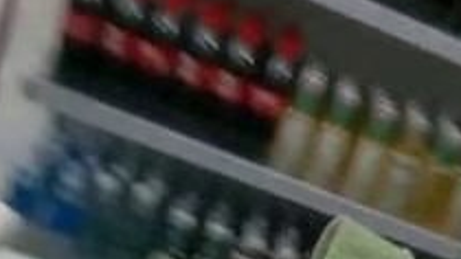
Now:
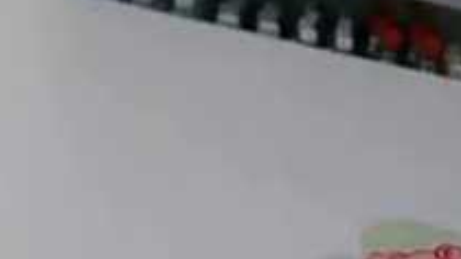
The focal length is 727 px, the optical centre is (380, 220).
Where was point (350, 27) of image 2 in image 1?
[293, 236]
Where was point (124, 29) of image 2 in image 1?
out of view
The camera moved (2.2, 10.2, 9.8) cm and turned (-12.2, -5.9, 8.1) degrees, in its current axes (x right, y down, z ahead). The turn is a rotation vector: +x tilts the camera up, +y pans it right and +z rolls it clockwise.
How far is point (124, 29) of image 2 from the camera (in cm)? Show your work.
Match in image 1: out of view, so can't triangulate
Estimated depth ≈ 46.5 cm
